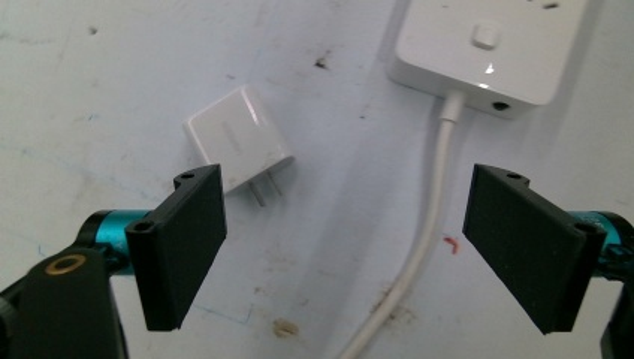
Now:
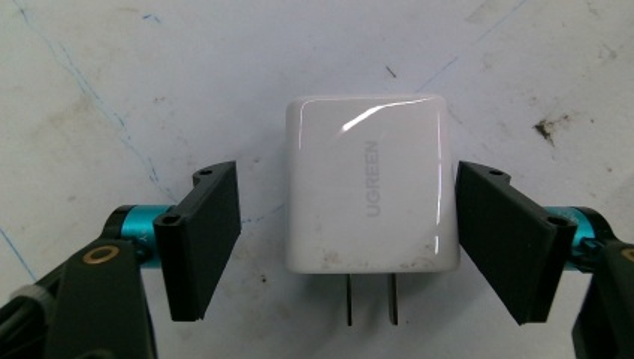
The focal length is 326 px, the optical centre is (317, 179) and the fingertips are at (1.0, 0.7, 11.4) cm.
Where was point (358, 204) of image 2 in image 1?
[231, 153]
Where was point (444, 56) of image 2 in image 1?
[253, 52]
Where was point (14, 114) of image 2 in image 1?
[56, 205]
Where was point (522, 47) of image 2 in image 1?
[290, 25]
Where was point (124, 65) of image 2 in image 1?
[95, 149]
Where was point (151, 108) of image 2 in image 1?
[122, 163]
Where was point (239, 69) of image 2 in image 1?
[154, 118]
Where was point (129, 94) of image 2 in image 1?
[107, 163]
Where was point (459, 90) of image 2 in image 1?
[269, 67]
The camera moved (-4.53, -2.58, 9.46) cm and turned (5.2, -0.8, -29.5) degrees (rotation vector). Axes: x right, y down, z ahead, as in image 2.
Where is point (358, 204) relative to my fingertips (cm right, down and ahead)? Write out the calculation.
In image 1: (231, 153)
Lens distortion: small
Corrected for the turn = (231, 153) rotated by (-5.2, 0.8, 29.5) degrees = (253, 144)
Shift in x = 253 − 358 = -105 px
Pixels from centre = 253 − 317 = -64 px
Depth = (focal length × move right − pixels from centre × move ahead) / shift = (326 × (-4.53) − (-64) × 9.46) / (-105) = (-1476.78 − (-605.44)) / (-105) = -871.34 / (-105) = 8.3 cm
Right of the camera = (x − centre x) × depth / focal length = (358 − 317) × 8.3 / 326 = 1.0 cm
Down from the camera = (y − centre y) × depth / focal length = (204 − 179) × 8.3 / 326 = 0.6 cm
Offset = (right, down, depth) − fingertips = (1.0, 0.6, 8.3) − (1.0, 0.7, 11.4) = (0.0, -0.1, -3.1) cm
Between the fingers? maybe
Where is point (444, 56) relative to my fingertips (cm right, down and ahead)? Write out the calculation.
In image 1: (253, 52)
Lens distortion: small
Corrected for the turn = (253, 52) rotated by (-5.2, 0.8, 29.5) degrees = (321, 71)
Shift in x = 321 − 444 = -123 px
Pixels from centre = 321 − 317 = 4 px
Depth = (focal length × move right − pixels from centre × move ahead) / shift = (326 × (-4.53) − 4 × 9.46) / (-123) = (-1476.78 − 37.84) / (-123) = -1514.62 / (-123) = 12.3 cm
Right of the camera = (x − centre x) × depth / focal length = (444 − 317) × 12.3 / 326 = 4.8 cm
Down from the camera = (y − centre y) × depth / focal length = (56 − 179) × 12.3 / 326 = -4.6 cm
Offset = (right, down, depth) − fingertips = (4.8, -4.6, 12.3) − (1.0, 0.7, 11.4) = (3.8, -5.3, 0.9) cm
Between the fingers? no
